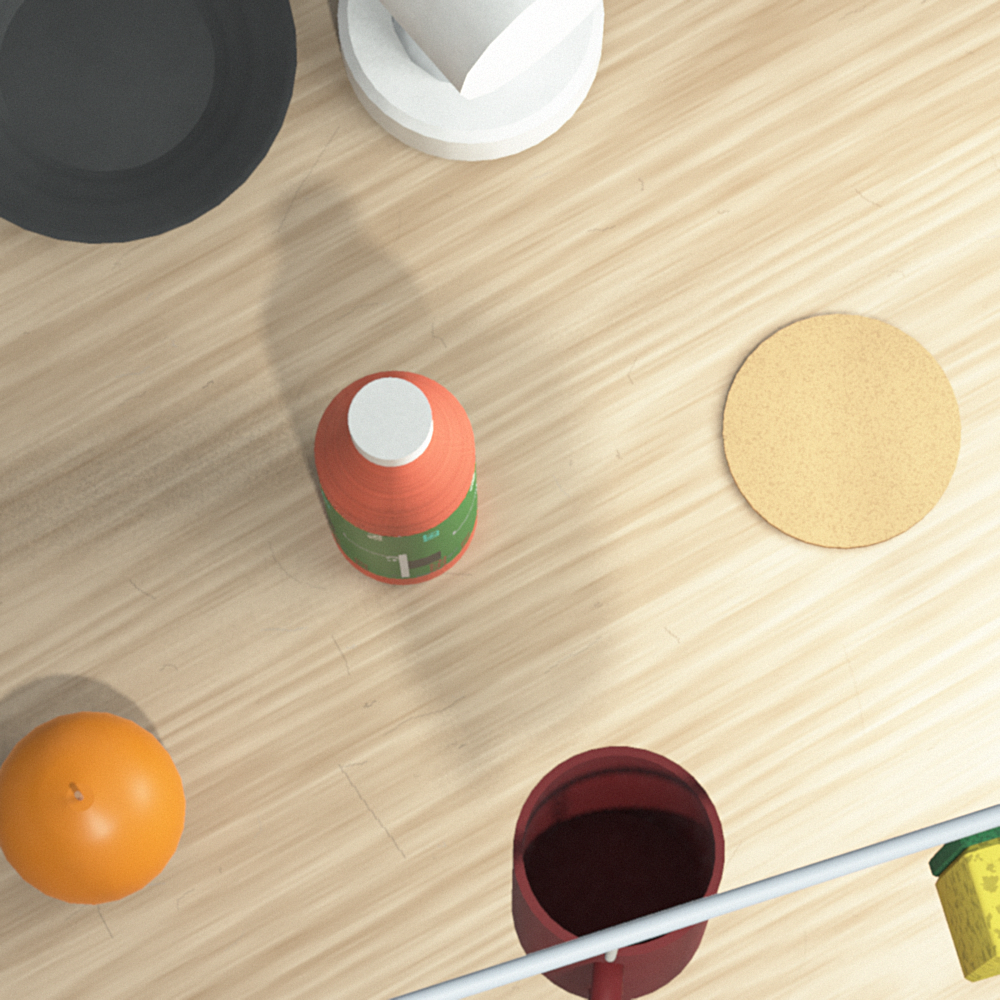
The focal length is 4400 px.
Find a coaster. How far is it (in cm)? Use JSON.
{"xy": [841, 431], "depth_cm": 175.6}
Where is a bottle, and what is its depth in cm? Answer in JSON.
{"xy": [398, 476], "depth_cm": 159.6}
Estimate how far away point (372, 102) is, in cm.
175.5
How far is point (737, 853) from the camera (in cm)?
172.9
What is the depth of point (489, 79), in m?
1.67
